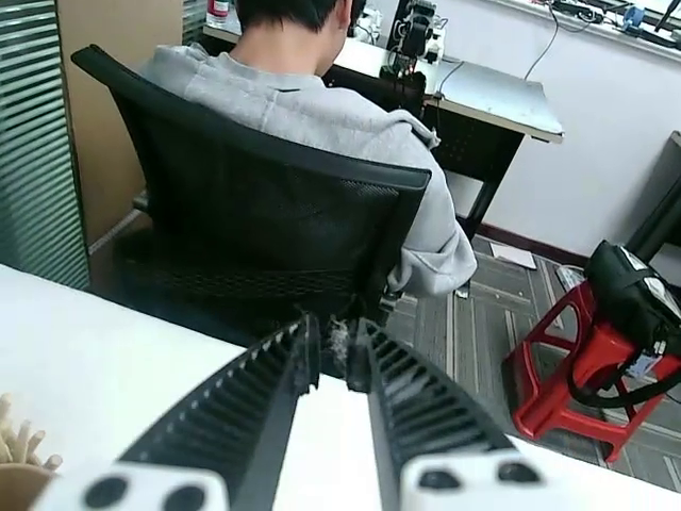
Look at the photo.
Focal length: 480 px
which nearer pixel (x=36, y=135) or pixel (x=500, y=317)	Pixel (x=36, y=135)
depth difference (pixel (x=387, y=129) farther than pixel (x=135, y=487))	54.4 cm
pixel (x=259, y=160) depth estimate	59.6 cm
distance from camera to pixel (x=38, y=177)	94.6 cm
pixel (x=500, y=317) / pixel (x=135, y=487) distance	199.5 cm
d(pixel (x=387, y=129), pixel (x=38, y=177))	73.9 cm
